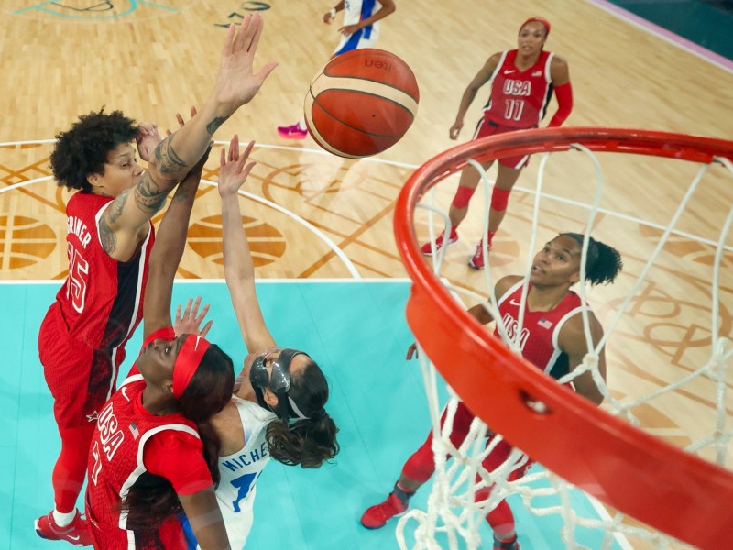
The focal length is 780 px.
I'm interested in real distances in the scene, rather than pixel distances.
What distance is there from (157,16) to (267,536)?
20.1 feet

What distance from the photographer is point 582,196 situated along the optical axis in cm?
490

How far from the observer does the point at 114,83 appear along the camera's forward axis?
5.83 m

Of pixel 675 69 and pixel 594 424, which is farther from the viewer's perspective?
pixel 675 69

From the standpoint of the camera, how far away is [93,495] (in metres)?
1.80

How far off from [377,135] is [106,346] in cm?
107

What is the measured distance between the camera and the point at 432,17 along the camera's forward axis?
7800 millimetres

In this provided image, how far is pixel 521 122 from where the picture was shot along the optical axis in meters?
3.86

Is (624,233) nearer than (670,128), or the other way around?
(624,233)

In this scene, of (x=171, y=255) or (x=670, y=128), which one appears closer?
(x=171, y=255)

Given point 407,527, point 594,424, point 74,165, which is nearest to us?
point 594,424

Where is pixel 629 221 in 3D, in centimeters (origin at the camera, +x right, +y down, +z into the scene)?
(156, -32, 465)

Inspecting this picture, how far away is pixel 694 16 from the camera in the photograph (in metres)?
8.55

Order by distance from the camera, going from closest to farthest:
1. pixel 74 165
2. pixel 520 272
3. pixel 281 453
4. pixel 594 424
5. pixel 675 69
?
pixel 594 424, pixel 281 453, pixel 74 165, pixel 520 272, pixel 675 69

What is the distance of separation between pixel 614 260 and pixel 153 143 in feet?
5.24

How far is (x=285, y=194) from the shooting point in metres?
4.57

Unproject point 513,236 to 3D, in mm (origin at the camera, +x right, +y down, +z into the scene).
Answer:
(817, -211, 4326)

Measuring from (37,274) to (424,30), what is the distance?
492cm

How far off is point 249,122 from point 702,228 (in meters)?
3.04

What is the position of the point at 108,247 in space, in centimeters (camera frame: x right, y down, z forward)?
(-70, -7, 208)

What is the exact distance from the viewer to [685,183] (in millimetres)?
5263

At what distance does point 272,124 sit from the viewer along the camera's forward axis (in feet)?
17.7

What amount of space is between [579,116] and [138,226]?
15.7 feet
